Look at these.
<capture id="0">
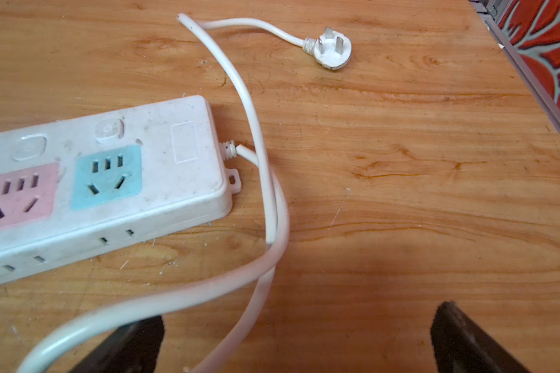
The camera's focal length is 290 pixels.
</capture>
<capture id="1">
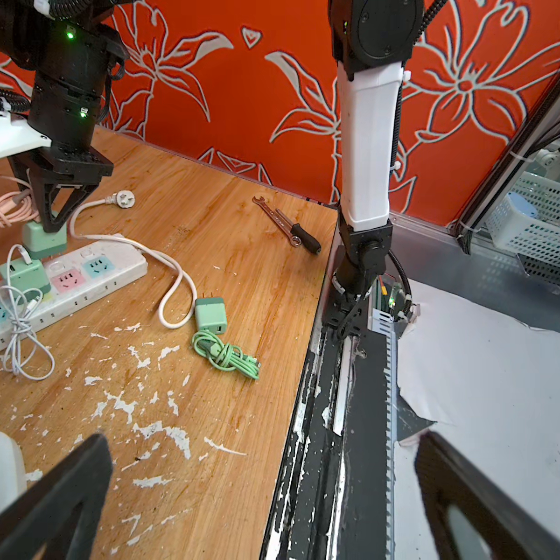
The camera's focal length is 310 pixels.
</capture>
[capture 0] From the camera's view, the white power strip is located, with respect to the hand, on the left.
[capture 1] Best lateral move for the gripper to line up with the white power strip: left.
